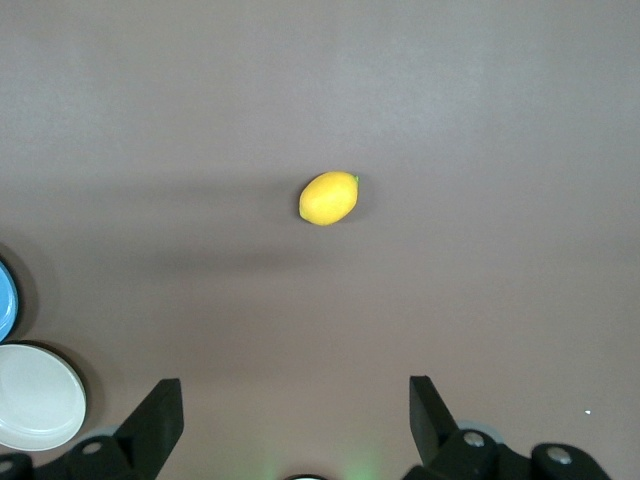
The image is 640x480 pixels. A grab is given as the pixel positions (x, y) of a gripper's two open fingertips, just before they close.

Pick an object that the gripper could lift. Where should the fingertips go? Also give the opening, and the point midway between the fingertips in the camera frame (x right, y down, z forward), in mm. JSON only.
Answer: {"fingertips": [[295, 195], [360, 198]], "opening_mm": 90, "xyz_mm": [8, -61, 537]}

